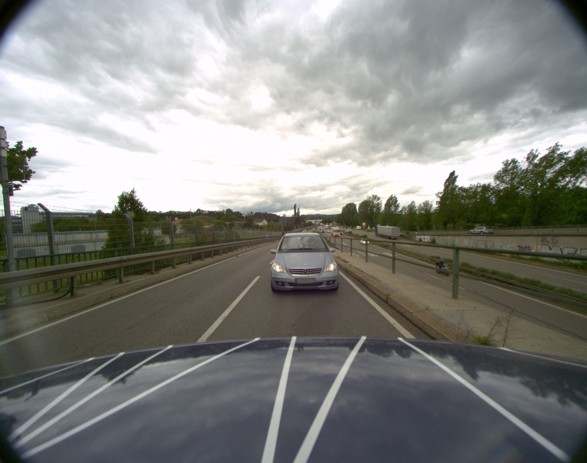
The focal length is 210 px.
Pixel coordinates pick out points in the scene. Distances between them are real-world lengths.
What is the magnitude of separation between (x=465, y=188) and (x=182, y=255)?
218 ft

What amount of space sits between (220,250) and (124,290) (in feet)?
26.0

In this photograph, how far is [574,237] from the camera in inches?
1009

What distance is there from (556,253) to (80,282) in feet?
152

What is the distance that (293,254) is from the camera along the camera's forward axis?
18.8ft

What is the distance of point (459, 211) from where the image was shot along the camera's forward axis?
160 ft

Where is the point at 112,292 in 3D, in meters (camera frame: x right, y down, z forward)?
(-5.04, 1.63, 5.71)

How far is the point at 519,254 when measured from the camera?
105 ft

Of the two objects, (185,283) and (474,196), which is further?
(474,196)

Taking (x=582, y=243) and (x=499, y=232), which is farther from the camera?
(x=499, y=232)

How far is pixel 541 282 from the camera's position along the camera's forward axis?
20908mm

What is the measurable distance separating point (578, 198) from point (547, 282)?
2515 centimetres

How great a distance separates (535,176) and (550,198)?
4975 millimetres

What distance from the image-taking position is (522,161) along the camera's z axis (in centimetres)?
4463

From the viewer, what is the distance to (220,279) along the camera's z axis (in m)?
7.85

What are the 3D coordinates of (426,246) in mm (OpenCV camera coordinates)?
(30148, 3042, 47279)

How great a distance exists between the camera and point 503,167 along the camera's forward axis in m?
46.3

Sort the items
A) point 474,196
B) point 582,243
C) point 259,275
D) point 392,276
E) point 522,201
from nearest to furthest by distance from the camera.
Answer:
1. point 392,276
2. point 259,275
3. point 582,243
4. point 522,201
5. point 474,196

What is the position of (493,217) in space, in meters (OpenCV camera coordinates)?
(52.58, -4.38, 54.58)

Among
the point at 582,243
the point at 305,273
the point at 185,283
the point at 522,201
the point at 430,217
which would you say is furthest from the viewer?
the point at 430,217

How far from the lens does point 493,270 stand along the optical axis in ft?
68.8

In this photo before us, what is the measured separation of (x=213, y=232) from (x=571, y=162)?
61625 millimetres

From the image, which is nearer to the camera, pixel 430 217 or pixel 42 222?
pixel 42 222
